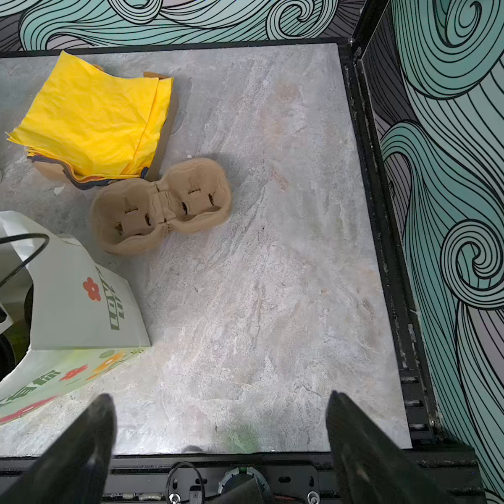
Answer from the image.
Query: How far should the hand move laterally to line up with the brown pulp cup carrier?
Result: Centering the tool tip on the brown pulp cup carrier calls for a sideways translation of 13.1 cm to the left.
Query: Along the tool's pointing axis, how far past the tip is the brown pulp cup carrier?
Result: The approach depth from the fingertips to the brown pulp cup carrier is about 39.0 cm.
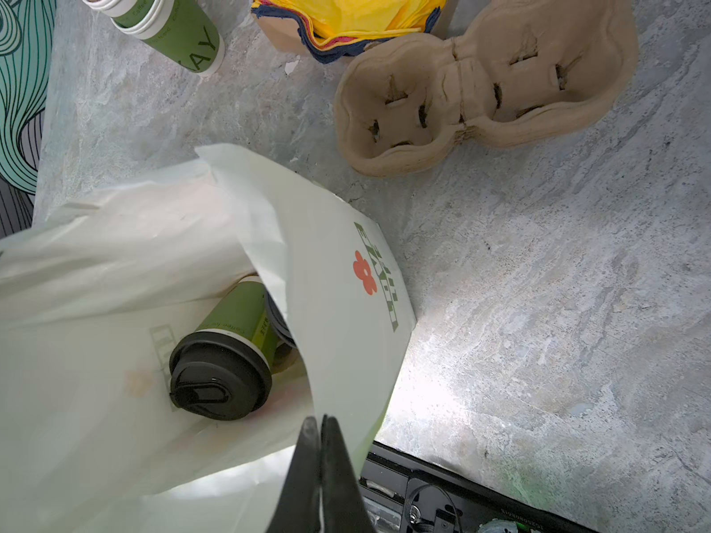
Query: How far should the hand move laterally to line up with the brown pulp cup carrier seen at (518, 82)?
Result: Centering the tool tip on the brown pulp cup carrier calls for a sideways translation of 18.0 cm to the right.
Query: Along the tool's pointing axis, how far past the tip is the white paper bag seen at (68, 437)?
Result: The approach depth from the fingertips to the white paper bag is about 6.4 cm.
